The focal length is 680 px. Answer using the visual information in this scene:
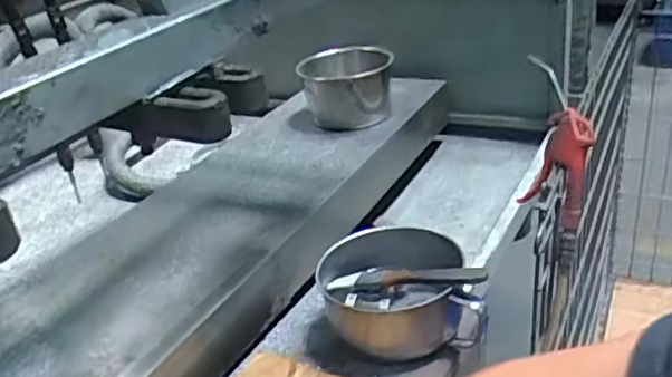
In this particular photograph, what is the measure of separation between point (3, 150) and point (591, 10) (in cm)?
123.1

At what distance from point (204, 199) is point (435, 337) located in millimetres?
401

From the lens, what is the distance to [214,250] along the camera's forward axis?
0.777m

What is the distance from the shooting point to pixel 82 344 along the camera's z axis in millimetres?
656

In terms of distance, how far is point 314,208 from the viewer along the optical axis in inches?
34.27

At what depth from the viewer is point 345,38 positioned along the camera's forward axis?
1075 mm

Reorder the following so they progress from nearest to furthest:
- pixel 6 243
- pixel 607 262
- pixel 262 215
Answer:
1. pixel 6 243
2. pixel 262 215
3. pixel 607 262

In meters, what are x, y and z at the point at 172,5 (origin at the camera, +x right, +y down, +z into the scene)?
(-0.119, -0.133, 0.492)

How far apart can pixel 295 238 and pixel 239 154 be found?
0.243 meters

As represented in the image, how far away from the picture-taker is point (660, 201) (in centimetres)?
161.0

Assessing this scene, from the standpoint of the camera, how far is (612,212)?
161.6 centimetres

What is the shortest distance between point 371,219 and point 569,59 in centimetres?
50.6

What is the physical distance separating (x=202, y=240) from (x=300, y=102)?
397 millimetres

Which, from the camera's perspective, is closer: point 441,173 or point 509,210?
point 509,210

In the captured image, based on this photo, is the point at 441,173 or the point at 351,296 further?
the point at 441,173

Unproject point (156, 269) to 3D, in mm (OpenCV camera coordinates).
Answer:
(-196, 88, 740)

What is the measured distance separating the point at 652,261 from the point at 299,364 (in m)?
1.327

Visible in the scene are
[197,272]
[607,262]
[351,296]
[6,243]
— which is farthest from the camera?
[607,262]

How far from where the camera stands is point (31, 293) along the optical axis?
74.1cm

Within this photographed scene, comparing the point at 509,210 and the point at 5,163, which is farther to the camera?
the point at 509,210

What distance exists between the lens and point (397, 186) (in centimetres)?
111.7

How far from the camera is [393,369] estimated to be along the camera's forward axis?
65.2 centimetres

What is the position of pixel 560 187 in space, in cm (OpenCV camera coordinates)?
(24.9, -0.1, 74.9)
